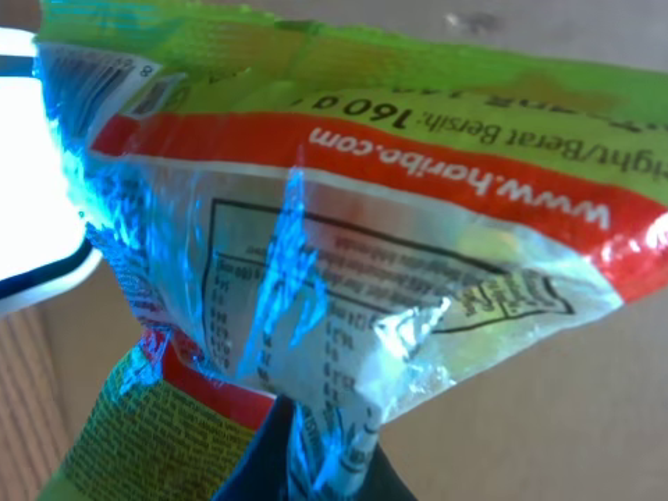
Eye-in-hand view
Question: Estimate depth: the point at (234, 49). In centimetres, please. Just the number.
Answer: 8.5

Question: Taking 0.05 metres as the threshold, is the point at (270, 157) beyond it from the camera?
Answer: Yep

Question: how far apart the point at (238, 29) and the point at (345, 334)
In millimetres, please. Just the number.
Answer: 61

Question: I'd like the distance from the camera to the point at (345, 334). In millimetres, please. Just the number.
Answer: 66

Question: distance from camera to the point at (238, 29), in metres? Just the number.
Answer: 0.086

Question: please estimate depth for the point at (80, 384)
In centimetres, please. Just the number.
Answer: 29.0

